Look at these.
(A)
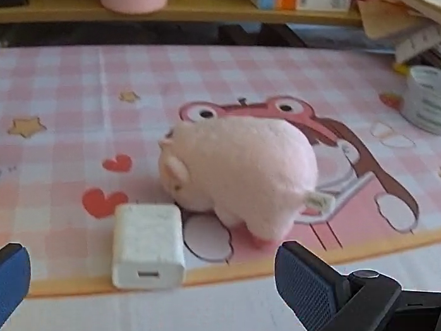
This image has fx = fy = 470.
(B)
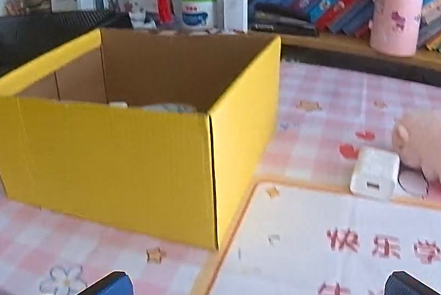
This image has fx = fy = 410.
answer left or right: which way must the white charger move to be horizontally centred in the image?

left

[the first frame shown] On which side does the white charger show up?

left

